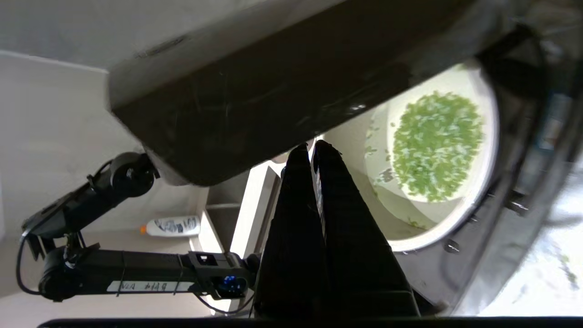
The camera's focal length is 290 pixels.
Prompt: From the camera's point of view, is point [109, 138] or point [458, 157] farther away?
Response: My answer is point [109, 138].

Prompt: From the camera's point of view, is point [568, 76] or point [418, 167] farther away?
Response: My answer is point [418, 167].

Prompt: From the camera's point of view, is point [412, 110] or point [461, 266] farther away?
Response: My answer is point [412, 110].

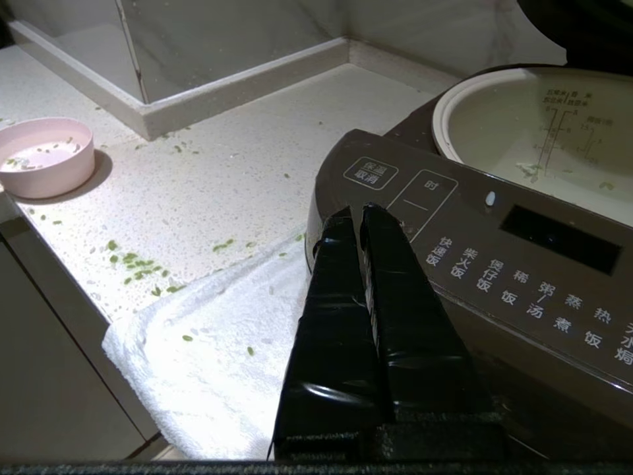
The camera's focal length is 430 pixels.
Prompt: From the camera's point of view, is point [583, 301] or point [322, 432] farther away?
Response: My answer is point [583, 301].

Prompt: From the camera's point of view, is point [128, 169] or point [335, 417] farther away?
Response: My answer is point [128, 169].

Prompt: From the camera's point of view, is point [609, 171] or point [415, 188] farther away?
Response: My answer is point [609, 171].

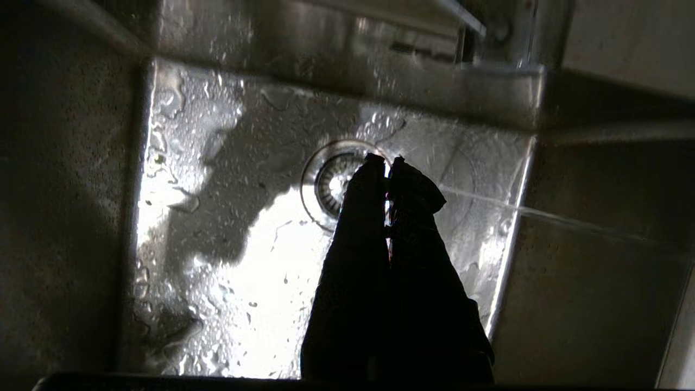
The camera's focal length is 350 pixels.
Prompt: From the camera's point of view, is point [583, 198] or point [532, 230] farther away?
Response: My answer is point [532, 230].

